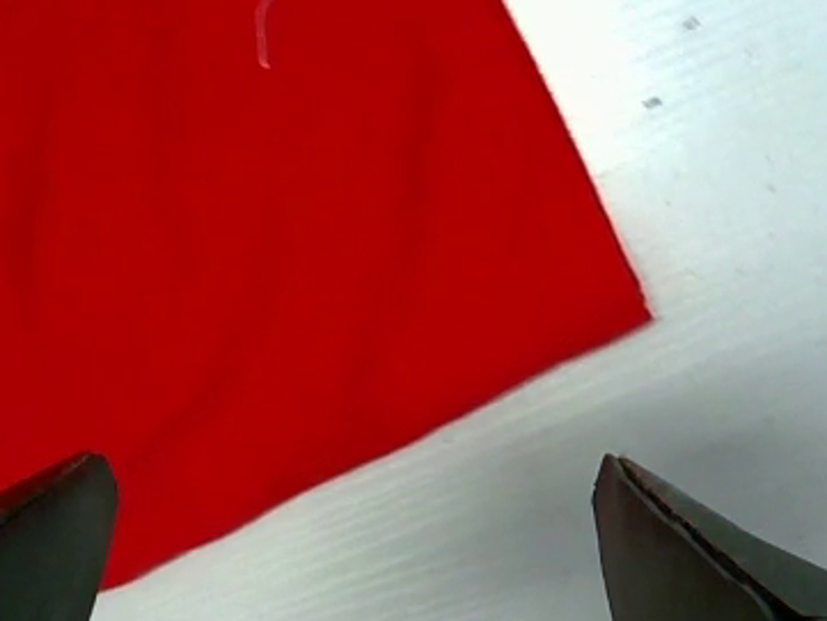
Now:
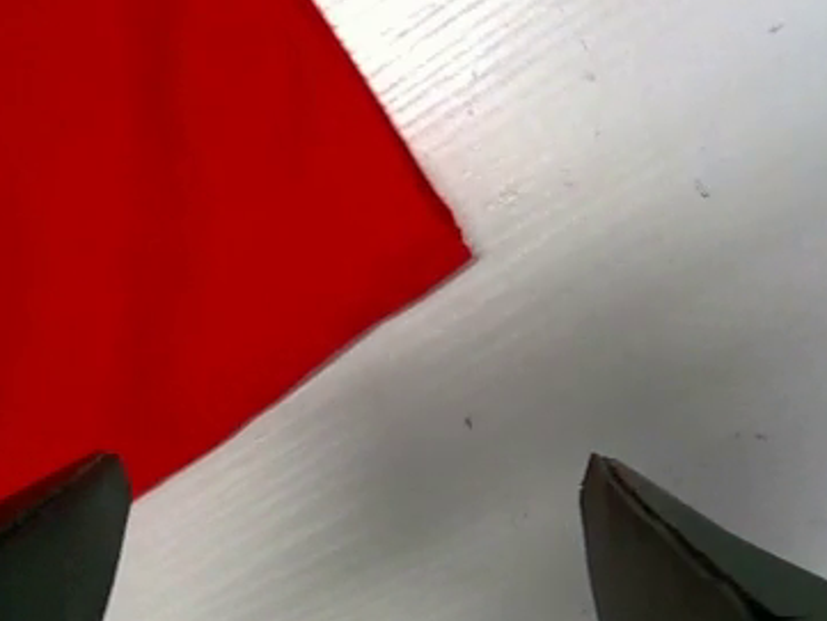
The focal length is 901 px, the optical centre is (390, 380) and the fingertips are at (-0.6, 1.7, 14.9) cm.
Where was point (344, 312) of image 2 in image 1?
[534, 350]
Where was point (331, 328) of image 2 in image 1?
[520, 362]
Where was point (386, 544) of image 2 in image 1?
[532, 553]
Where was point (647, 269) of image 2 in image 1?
[794, 351]
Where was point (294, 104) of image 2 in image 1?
[522, 175]
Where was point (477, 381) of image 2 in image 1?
[632, 426]
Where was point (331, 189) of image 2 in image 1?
[541, 246]
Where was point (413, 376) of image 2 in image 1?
[582, 412]
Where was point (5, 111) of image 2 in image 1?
[289, 151]
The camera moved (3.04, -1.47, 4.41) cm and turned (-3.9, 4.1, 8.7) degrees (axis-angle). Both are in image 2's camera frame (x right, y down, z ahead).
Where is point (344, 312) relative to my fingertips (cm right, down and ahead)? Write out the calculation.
Match in image 1: (534, 350)
Lens distortion: small
Without the rotation = (534, 350) rotated by (3.9, -4.1, -8.7) degrees = (459, 273)
Shift in x = 459 - 344 = 115 px
Pixels from centre = 459 - 390 = 69 px
Depth = (focal length * move right - pixels from centre * move ahead) / shift = (901 * 3.04 - 69 * 4.41) / 115 = (2739.04 - 304.29) / 115 = 2434.75 / 115 = 21.2 cm
Right of the camera = (x - centre x) * depth / focal length = (344 - 390) * 21.2 / 901 = -1.1 cm
Down from the camera = (y - centre y) * depth / focal length = (312 - 380) * 21.2 / 901 = -1.6 cm
From the fingertips = (right, down, depth) - fingertips = (-1.1, -1.6, 21.2) - (-0.6, 1.7, 14.9) = (-0.5, -3.3, 6.3) cm
If I closed now, would that point be between the fingertips? no
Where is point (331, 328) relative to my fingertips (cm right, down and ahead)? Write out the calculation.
Match in image 1: (520, 362)
Lens distortion: small
Without the rotation = (520, 362) rotated by (3.9, -4.1, -8.7) degrees = (447, 286)
Shift in x = 447 - 331 = 116 px
Pixels from centre = 447 - 390 = 57 px
Depth = (focal length * move right - pixels from centre * move ahead) / shift = (901 * 3.04 - 57 * 4.41) / 116 = (2739.04 - 251.37) / 116 = 2487.67 / 116 = 21.4 cm
Right of the camera = (x - centre x) * depth / focal length = (331 - 390) * 21.4 / 901 = -1.4 cm
Down from the camera = (y - centre y) * depth / focal length = (328 - 380) * 21.4 / 901 = -1.2 cm
From the fingertips = (right, down, depth) - fingertips = (-1.4, -1.2, 21.4) - (-0.6, 1.7, 14.9) = (-0.8, -2.9, 6.5) cm
If I closed now, would that point be between the fingertips? no
